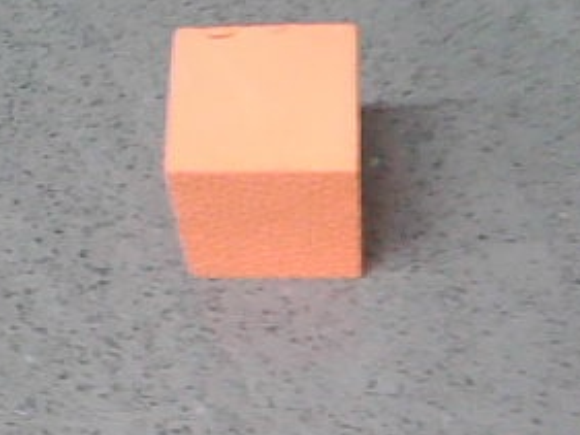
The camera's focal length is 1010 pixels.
Determine the physical width of the orange cube at (263, 151). (in cm) Answer in a sentence.
Answer:
For the orange cube at (263, 151), the width is 5.8 centimetres.
Quick question, how long is the orange cube at (263, 151) in cm? Answer in a sentence.
Answer:
Measured end to end, the orange cube at (263, 151) is approximately 8.2 centimetres.
Find the depth of the orange cube at (263, 151). (in cm) Answer in a sentence.
Answer:
From where the picture was taken, the orange cube at (263, 151) is about 30.6 centimetres away.
